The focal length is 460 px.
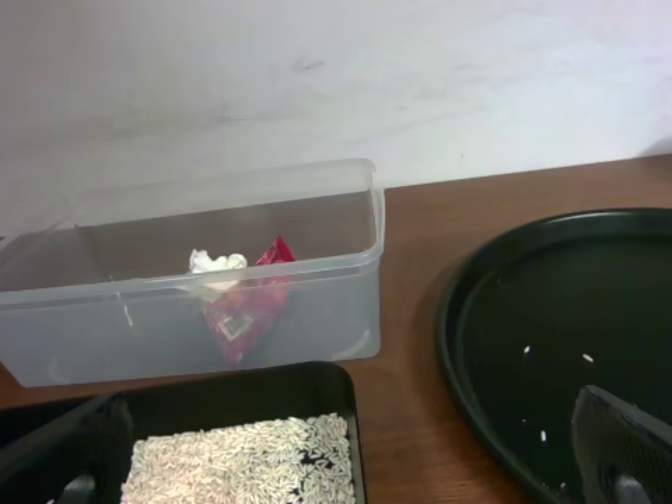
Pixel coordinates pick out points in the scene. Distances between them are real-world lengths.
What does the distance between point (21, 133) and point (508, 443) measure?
664 mm

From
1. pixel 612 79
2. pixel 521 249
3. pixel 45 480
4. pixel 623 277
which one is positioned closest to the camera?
pixel 45 480

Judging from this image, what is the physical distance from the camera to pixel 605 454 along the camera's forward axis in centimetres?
8.1

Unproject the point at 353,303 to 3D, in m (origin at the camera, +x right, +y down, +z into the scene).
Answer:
(0.012, 0.034, 0.306)

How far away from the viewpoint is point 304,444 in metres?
0.28

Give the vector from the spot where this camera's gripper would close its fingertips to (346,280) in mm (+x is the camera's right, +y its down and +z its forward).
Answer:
(4, -15, 197)

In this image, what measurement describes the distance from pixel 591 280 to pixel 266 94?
42.0 cm

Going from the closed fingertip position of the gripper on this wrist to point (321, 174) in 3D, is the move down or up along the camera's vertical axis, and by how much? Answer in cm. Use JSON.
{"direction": "up", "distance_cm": 10.9}

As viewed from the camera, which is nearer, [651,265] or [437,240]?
[651,265]

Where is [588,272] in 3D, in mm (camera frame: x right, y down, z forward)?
(223, 18, 389)

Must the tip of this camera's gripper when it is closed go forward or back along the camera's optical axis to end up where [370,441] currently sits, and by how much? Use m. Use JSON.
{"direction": "forward", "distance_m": 0.188}

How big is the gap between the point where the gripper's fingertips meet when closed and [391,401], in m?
0.23

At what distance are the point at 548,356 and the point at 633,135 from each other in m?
0.43

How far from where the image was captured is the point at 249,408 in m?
0.30

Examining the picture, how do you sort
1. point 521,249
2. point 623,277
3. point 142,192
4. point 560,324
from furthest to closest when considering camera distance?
point 142,192 → point 521,249 → point 623,277 → point 560,324

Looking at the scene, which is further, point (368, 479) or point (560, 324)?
point (560, 324)

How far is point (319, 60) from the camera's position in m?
0.55

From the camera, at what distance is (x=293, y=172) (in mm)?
443

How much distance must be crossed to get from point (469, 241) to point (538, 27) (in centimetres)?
27.4

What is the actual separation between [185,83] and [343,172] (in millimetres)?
262

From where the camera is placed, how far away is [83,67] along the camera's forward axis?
1.824 ft

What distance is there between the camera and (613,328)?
327mm

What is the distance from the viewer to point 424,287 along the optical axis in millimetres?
414

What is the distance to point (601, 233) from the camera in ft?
1.42

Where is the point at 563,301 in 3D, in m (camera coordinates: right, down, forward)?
(0.186, 0.041, 0.362)

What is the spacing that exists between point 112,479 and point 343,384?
0.20m

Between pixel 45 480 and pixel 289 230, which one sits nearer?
pixel 45 480
